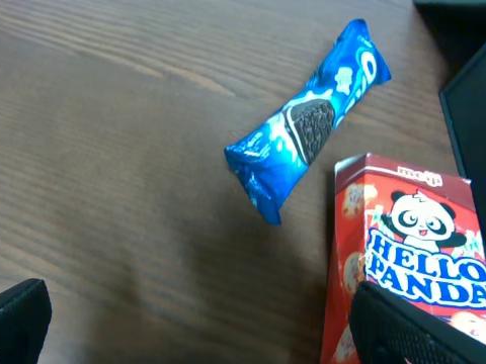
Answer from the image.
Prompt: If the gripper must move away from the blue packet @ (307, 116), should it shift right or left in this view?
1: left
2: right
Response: 1: left

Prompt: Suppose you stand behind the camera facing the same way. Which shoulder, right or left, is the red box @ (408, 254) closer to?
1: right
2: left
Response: 1: right

